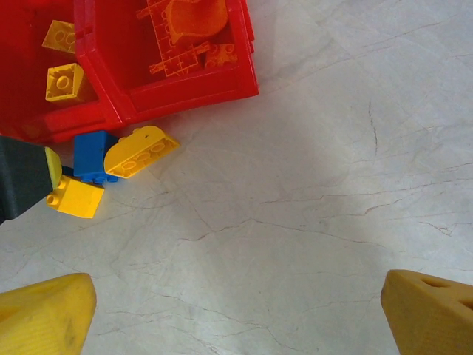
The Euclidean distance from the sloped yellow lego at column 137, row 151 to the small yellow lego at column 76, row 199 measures 79 millimetres.
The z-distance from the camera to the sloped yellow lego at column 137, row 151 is 249 millimetres.
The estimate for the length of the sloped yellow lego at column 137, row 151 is 63 millimetres.
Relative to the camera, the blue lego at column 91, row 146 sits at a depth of 261 millimetres.
